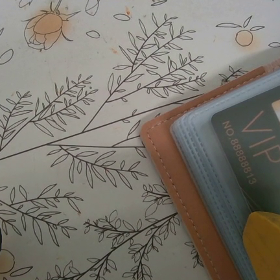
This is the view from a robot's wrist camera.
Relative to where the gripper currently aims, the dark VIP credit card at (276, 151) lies 2in right and 1in up.
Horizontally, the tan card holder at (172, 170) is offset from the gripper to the right.
